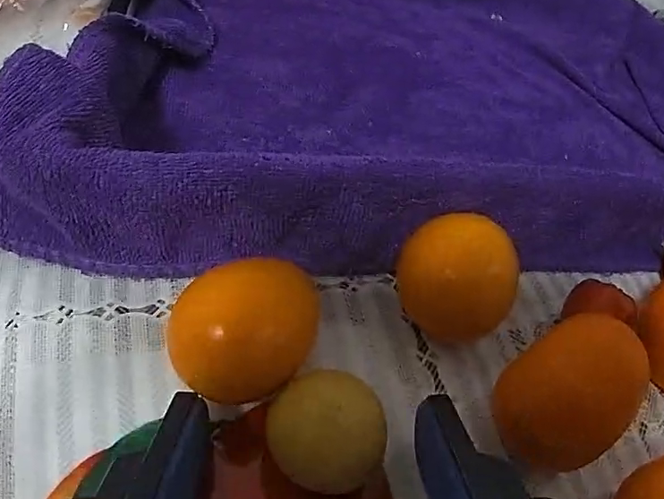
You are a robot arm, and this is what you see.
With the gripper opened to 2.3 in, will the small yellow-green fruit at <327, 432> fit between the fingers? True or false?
true
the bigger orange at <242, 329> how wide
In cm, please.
3.3
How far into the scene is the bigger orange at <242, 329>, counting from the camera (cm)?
11.2
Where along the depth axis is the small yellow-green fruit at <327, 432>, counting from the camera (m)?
0.107
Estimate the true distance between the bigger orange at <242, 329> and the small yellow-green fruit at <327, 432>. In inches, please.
1.1
